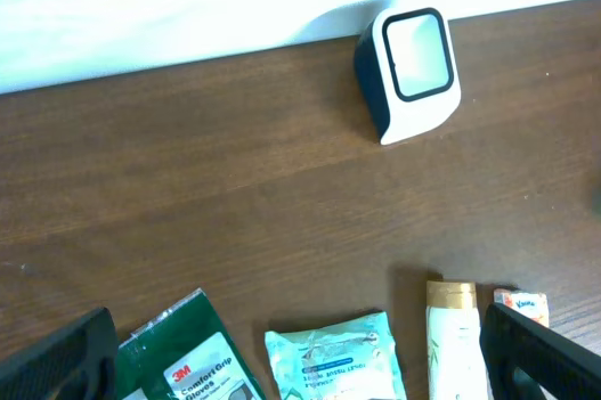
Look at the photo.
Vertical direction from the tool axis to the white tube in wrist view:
Down.
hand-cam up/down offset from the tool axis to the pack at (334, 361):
215mm down.
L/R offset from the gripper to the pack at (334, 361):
31mm right.
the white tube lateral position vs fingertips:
152mm right.
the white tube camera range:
355mm.
